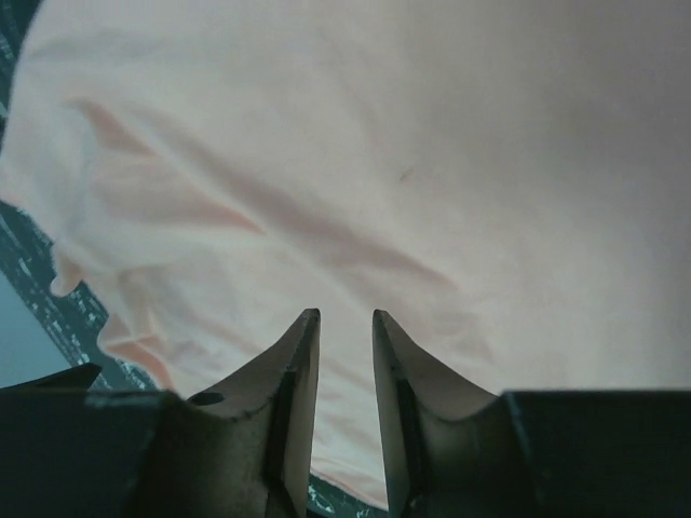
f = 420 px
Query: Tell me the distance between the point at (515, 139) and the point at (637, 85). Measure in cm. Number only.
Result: 4.2
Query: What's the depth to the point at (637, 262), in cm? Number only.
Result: 16.4
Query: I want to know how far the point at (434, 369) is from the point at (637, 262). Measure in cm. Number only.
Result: 12.2
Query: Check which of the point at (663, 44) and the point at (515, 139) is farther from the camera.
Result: point at (515, 139)
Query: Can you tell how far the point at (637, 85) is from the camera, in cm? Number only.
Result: 13.8
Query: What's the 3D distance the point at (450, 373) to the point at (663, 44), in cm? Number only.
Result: 12.5
